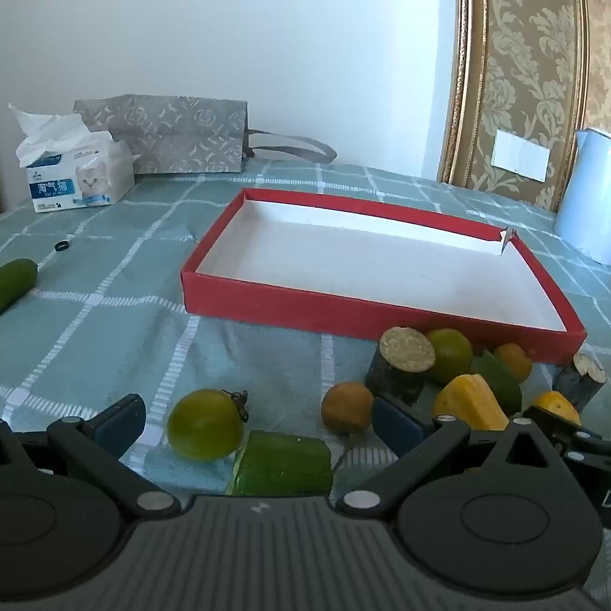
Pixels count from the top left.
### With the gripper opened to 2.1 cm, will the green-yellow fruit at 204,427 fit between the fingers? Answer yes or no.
no

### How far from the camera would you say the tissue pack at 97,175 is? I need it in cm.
39.0 cm

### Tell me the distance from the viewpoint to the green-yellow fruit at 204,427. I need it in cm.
14.1 cm

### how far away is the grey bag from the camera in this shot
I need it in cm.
48.5 cm

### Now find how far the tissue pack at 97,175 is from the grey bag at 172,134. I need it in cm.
15.6 cm

